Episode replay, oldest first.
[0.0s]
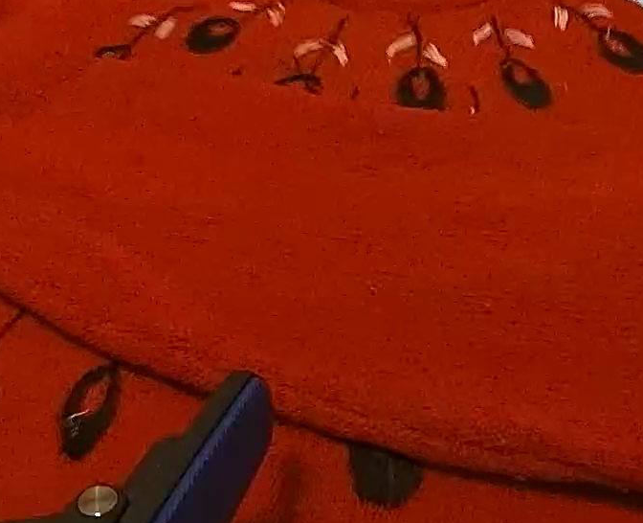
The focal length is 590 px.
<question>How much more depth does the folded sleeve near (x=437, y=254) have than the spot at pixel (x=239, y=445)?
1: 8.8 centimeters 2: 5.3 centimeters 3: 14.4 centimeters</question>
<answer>2</answer>
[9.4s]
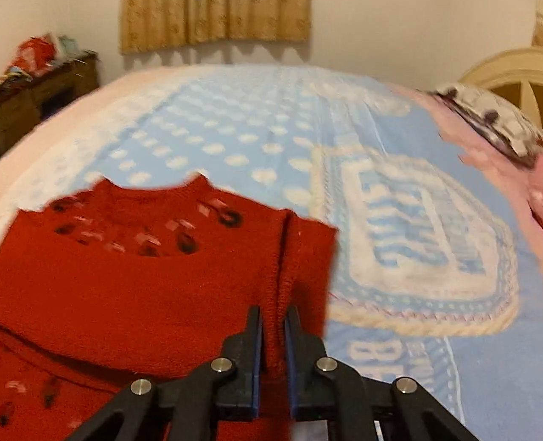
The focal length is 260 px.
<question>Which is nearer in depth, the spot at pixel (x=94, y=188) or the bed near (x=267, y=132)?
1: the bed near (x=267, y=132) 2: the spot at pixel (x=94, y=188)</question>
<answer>2</answer>
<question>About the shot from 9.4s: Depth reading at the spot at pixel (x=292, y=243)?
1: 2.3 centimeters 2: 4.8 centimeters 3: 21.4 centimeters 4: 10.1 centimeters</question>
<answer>3</answer>
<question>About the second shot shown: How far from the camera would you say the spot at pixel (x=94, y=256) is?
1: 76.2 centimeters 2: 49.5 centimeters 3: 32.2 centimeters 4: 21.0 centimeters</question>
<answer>4</answer>
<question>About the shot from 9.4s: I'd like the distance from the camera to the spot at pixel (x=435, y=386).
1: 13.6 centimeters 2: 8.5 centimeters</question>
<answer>1</answer>
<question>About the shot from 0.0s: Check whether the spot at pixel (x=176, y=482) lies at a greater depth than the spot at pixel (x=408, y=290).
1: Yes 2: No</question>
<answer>2</answer>
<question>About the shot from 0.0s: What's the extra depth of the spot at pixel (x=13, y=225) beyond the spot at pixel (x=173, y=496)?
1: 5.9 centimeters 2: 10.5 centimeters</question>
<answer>2</answer>
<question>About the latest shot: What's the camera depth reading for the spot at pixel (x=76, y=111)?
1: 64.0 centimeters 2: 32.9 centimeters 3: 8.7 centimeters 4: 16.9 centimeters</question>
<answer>1</answer>
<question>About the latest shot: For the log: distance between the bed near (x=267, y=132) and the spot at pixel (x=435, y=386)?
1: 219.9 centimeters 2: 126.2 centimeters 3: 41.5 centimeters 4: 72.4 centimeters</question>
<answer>3</answer>
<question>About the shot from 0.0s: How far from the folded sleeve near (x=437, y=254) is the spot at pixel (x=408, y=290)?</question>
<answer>1.4 centimeters</answer>
